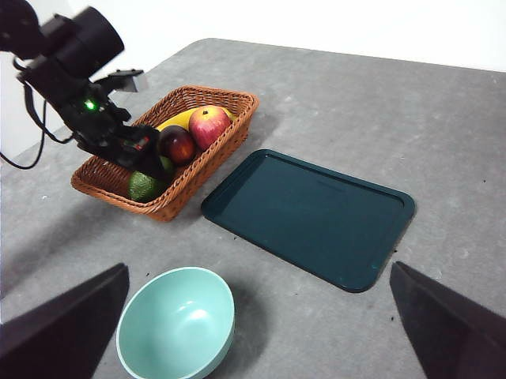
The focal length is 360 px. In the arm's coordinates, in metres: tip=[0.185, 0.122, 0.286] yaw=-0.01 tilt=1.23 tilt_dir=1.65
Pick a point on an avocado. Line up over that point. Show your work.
Avocado: pixel (144, 185)
Going straight down, the gripper lands: below the image
Gap right in the image ~ -0.221 m
Gap up in the image ~ 0.328 m
Image right, in the arm's axes = (cos(yaw), sin(yaw)) = (cos(-0.01), sin(-0.01)) = (1.000, -0.010)
Image up, in the arm's axes = (-sin(yaw), cos(yaw)) = (0.010, 1.000)
Move = gap right * image right + gap up * image up = -0.221 * (1.000, -0.010) + 0.328 * (0.010, 1.000) = (-0.218, 0.330) m
Goal = tip + move = (0.185, 0.122) + (-0.218, 0.330) = (-0.033, 0.452) m
Length of the move = sqrt((-0.218)**2 + 0.330**2) = 0.396 m
Lined up before moving (within 0.02 m)? 0.396 >= 0.02, so no
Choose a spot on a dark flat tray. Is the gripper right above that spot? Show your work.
Dark flat tray: pixel (308, 217)
Going straight down, the gripper lands: below the image
Gap right in the image ~ 0.010 m
Gap up in the image ~ 0.265 m
Image right, in the arm's axes = (cos(yaw), sin(yaw)) = (cos(-0.01), sin(-0.01)) = (1.000, -0.010)
Image up, in the arm's axes = (-sin(yaw), cos(yaw)) = (0.010, 1.000)
Move = gap right * image right + gap up * image up = 0.010 * (1.000, -0.010) + 0.265 * (0.010, 1.000) = (0.013, 0.265) m
Goal = tip + move = (0.185, 0.122) + (0.013, 0.265) = (0.198, 0.387) m
Length of the move = sqrt(0.013**2 + 0.265**2) = 0.265 m
Lined up (within 0.02 m)? 0.265 >= 0.02, so no
